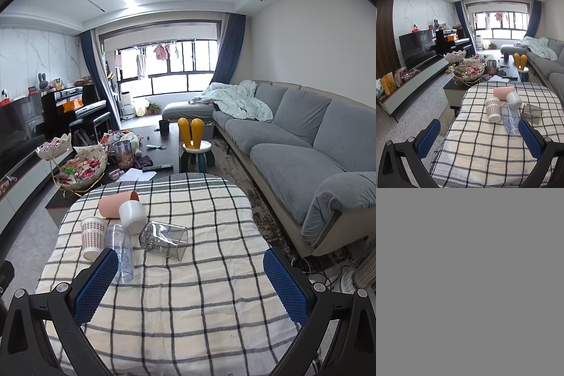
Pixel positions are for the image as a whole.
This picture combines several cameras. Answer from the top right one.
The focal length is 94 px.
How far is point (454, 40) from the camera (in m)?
2.101
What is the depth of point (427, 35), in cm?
157.3
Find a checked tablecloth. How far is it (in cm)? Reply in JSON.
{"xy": [480, 142], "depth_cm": 30.5}
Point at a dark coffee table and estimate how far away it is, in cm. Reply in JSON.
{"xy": [512, 65], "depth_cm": 114.6}
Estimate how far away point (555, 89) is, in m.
0.854
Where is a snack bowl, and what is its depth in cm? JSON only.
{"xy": [468, 73], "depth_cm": 77.8}
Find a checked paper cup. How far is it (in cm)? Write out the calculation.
Pixel: (493, 109)
Edges: (491, 96), (494, 122)
Span in pixels = √((494 − 491)² + (122 − 96)²) = 26 px
Physical span ≈ 10.8 cm
Depth = focal length × physical span ÷ span in pixels = 94 × 10.8 ÷ 26 = 39.0 cm
